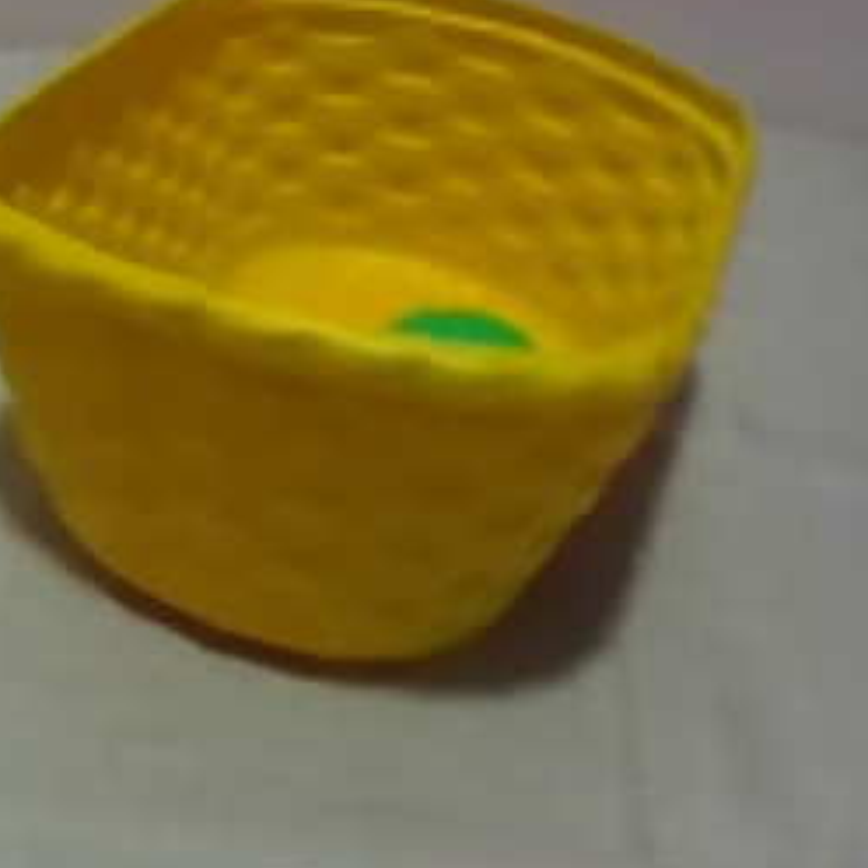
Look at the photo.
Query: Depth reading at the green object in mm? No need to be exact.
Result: 425 millimeters
